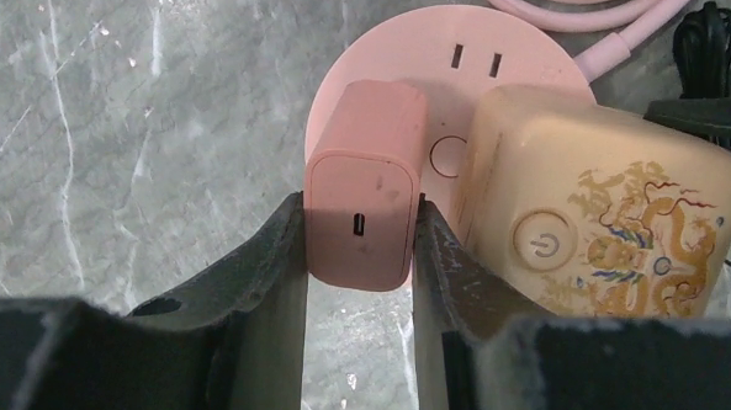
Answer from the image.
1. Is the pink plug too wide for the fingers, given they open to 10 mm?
Yes.
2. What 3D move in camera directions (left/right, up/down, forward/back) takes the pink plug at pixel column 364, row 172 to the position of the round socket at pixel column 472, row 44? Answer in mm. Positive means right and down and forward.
34, -40, 53
